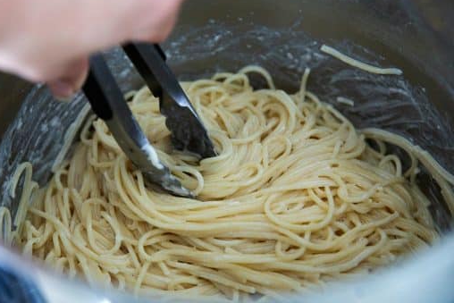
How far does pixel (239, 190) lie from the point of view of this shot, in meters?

0.683 m

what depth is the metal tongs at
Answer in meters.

0.599 m

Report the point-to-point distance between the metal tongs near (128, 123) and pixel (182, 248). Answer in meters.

0.110 m

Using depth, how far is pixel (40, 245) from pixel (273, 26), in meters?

0.251 m

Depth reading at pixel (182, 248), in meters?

0.656 m

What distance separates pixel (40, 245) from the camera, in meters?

0.653 m

